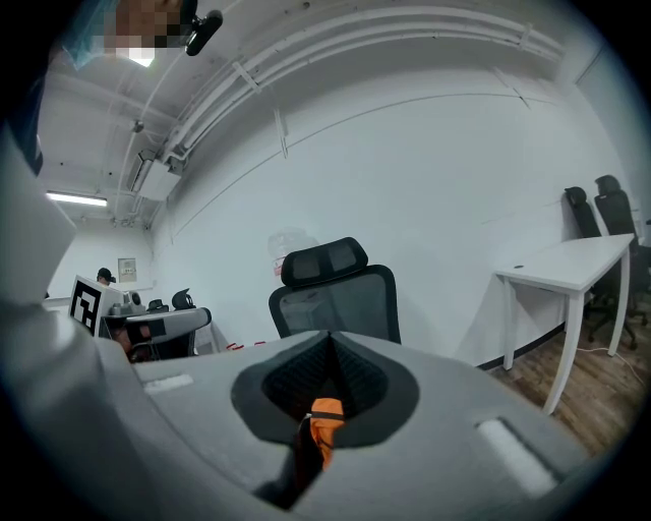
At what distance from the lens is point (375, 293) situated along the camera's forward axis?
2.034ft

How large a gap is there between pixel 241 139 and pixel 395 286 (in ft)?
7.316

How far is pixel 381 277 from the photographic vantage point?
627 millimetres

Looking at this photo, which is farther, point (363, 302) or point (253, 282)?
point (253, 282)

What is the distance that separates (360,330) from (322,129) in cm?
152.3

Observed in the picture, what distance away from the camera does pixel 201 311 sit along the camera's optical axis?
0.529 ft

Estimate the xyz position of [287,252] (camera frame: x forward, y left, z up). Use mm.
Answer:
(954, 248, 19)

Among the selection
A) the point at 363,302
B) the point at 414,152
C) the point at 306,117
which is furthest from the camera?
the point at 306,117

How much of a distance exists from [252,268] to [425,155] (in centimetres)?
168.7

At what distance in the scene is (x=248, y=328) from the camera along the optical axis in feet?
4.525

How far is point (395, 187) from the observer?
3.101 ft

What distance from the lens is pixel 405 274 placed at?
92.2 centimetres

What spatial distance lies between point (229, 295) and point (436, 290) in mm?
1882

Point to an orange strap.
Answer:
[322, 421]

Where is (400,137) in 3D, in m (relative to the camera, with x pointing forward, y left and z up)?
(0.918, -0.550, 0.882)

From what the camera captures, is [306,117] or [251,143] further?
[251,143]

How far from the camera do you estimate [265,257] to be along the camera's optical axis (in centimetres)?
129.6

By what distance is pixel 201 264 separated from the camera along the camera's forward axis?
170.4cm
